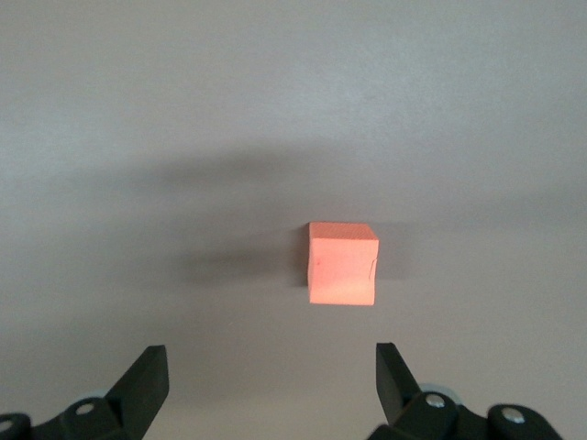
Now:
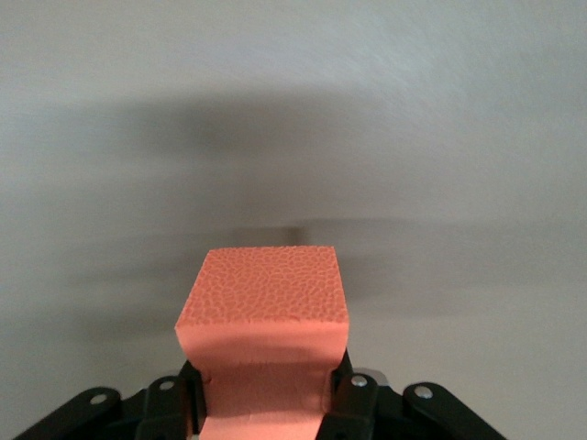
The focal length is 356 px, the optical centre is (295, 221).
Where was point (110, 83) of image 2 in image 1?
[225, 127]
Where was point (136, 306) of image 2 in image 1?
[228, 256]
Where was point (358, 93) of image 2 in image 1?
[355, 128]
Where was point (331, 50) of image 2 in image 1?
[340, 107]
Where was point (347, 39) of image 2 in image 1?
[348, 102]
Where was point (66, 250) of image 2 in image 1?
[190, 222]
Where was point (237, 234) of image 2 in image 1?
[290, 207]
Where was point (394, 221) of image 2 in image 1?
[378, 196]
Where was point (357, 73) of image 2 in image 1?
[354, 118]
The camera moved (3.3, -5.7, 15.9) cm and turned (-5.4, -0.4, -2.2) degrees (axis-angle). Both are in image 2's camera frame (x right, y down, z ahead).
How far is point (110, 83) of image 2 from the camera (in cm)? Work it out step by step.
Match in image 1: (225, 127)
Lens distortion: small
Corrected for the turn = (225, 127) rotated by (5.4, 0.4, 2.2) degrees = (230, 88)
Parallax in x = 230 − 110 = 120 px
Pixels from centre = 230 − 295 = -65 px
Depth = (focal length × move right − pixels from centre × move ahead) ÷ parallax = (356 × 3.3 − (-65) × 15.9) ÷ 120 = (1174.8 − (-1033.5)) ÷ 120 = 2208.3 ÷ 120 = 18.4 cm
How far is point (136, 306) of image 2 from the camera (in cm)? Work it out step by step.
Match in image 1: (228, 256)
Lens distortion: small
Corrected for the turn = (228, 256) rotated by (5.4, 0.4, 2.2) degrees = (230, 220)
Parallax in x = 230 − 136 = 94 px
Pixels from centre = 230 − 295 = -65 px
Depth = (focal length × move right − pixels from centre × move ahead) ÷ parallax = (356 × 3.3 − (-65) × 15.9) ÷ 94 = (1174.8 − (-1033.5)) ÷ 94 = 2208.3 ÷ 94 = 23.5 cm
